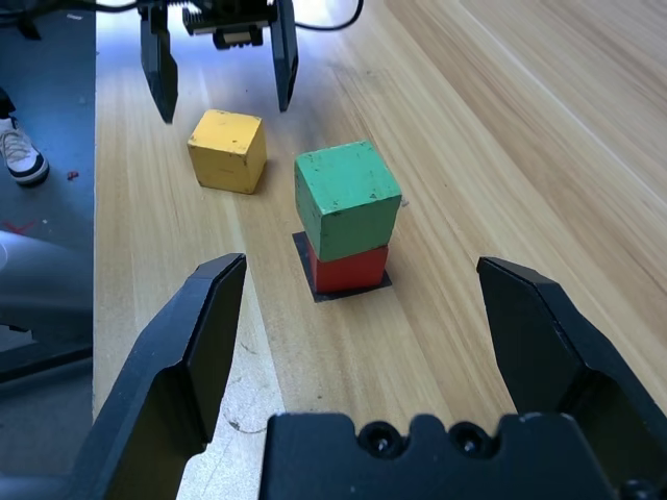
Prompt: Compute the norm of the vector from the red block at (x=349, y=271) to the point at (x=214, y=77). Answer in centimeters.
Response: Somewhere around 23.7 centimeters.

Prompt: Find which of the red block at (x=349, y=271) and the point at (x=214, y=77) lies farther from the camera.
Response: The point at (x=214, y=77), I'd say.

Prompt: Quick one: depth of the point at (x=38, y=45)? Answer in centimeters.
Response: I'd estimate 173.6 centimeters.

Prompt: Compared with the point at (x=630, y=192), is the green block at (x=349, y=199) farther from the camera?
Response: no

